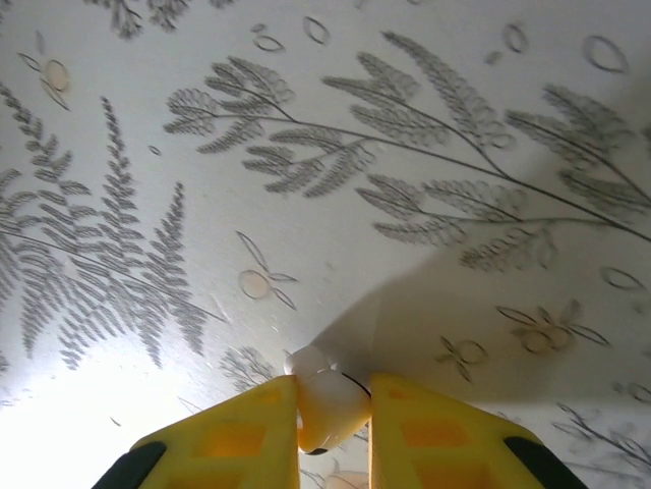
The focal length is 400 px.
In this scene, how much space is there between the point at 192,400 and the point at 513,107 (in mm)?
117

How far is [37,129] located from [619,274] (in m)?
0.143

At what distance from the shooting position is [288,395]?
8.0 cm

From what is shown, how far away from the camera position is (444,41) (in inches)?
2.63

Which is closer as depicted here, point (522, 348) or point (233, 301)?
point (522, 348)

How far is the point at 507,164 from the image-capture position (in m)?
0.069

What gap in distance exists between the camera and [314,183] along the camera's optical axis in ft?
0.276

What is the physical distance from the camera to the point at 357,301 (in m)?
0.089

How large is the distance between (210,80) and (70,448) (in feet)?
0.540

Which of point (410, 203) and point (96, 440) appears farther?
point (96, 440)

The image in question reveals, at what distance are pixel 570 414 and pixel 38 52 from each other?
150 millimetres

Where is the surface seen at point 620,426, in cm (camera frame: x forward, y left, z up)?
(7.7, -5.7, -3.6)

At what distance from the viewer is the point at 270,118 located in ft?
0.272

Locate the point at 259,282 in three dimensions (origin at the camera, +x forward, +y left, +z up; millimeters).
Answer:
(98, 17, -9)

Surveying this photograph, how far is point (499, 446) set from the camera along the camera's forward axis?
6.0 cm

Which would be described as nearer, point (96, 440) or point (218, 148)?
point (218, 148)

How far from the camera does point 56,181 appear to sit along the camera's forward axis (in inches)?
4.46

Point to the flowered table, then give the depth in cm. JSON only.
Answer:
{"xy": [427, 132], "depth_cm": 7.3}
